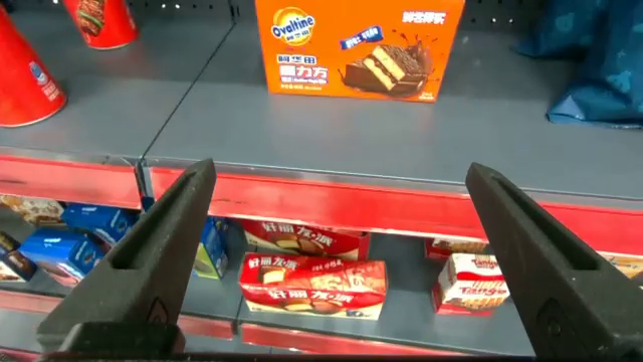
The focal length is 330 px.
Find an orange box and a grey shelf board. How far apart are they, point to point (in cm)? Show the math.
Orange box: pixel (358, 48), depth ≈ 32.3 cm
Grey shelf board: pixel (385, 140), depth ≈ 31.3 cm
Gap in the image plane ≈ 9.4 cm
Depth gap = 32.3 − 31.3 = 1.0 cm
Distance = √(gap in the image plane² + depth gap²) = √(9.4² + 1.0²) = 9.5 cm
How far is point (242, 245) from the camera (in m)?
0.68
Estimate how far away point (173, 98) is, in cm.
35.3
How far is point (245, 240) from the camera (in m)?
0.69
